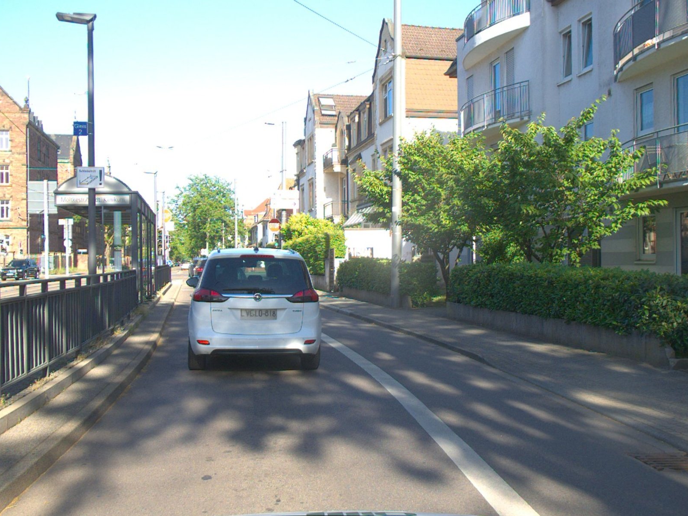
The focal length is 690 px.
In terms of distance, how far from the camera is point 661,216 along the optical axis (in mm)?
15773

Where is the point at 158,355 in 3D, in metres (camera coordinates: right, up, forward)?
(-2.91, -1.46, 10.82)

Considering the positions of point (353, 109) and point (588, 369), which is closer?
point (588, 369)

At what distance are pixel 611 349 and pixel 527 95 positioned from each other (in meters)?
12.9

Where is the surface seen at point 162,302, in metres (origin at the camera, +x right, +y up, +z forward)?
(-5.96, -1.40, 22.67)

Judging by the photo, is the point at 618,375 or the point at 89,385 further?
the point at 618,375

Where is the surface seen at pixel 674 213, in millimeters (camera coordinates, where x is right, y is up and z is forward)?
(7241, 924, 15411)

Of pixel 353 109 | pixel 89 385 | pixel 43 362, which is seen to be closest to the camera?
pixel 43 362

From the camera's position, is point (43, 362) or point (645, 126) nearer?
point (43, 362)

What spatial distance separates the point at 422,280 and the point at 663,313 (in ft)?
34.7

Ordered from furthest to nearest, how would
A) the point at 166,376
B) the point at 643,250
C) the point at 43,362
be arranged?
the point at 643,250 → the point at 166,376 → the point at 43,362

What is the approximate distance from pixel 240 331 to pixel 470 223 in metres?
12.8

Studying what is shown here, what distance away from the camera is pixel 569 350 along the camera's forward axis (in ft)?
35.4

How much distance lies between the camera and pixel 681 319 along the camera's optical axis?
9.32 metres

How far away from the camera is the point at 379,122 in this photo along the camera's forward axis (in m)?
39.8

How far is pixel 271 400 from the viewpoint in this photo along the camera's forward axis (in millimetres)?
7498

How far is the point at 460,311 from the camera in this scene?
1629 cm

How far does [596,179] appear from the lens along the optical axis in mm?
14651

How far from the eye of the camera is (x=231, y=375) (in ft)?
29.7

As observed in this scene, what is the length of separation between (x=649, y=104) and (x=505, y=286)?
613cm

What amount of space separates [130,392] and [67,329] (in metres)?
0.99

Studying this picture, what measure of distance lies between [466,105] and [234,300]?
19.9 metres

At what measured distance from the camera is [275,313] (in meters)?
8.83
